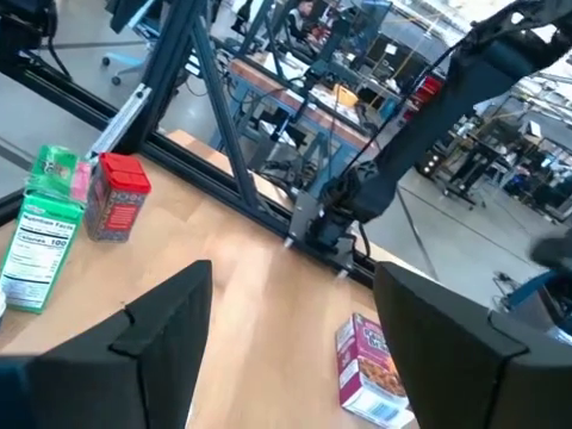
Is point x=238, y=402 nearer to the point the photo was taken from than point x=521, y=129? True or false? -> true
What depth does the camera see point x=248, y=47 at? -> 1.90 m
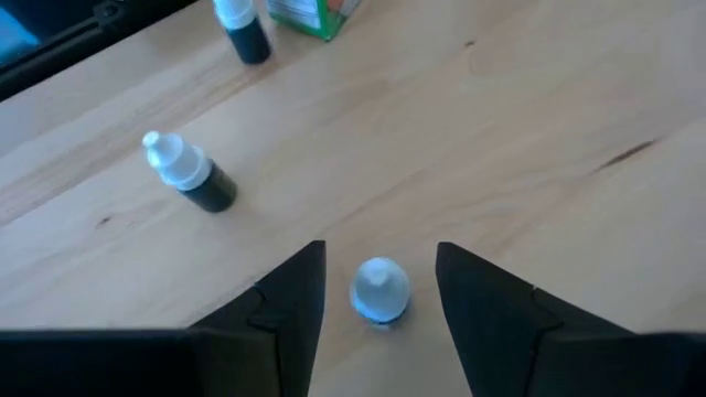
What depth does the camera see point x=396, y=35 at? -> 0.19 m
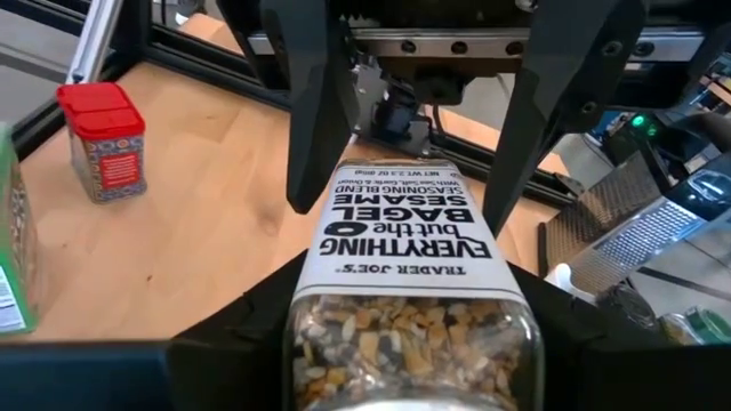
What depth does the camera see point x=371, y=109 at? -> 0.56 m
